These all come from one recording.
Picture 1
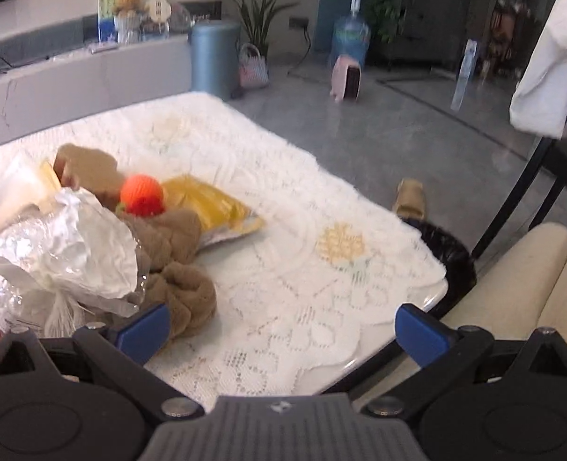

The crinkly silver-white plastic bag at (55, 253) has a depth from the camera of sixteen centimetres.
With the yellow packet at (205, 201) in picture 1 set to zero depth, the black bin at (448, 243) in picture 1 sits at thirty-two centimetres.
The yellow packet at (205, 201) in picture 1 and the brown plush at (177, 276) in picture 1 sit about eleven centimetres from each other.
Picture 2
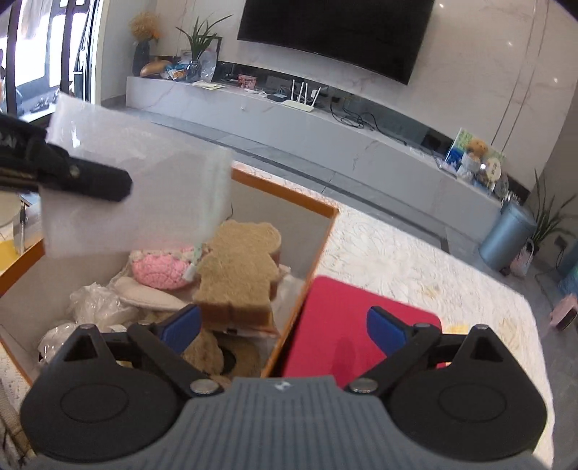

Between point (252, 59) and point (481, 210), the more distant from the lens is point (252, 59).
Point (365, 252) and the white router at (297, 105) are one hundred forty-three centimetres apart.
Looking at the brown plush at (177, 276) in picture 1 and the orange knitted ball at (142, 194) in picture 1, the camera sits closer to the brown plush.
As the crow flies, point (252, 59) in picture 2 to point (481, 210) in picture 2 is one hundred eighty-five centimetres.
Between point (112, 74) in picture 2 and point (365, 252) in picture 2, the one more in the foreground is point (365, 252) in picture 2.
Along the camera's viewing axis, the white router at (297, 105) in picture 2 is one hundred fifty-six centimetres out.
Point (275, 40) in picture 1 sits two hundred fifteen centimetres from the camera.
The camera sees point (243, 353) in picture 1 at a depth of twenty-five centimetres.
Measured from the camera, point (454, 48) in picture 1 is two hundred eighty-three centimetres away.
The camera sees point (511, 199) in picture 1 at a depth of seventy-eight centimetres.
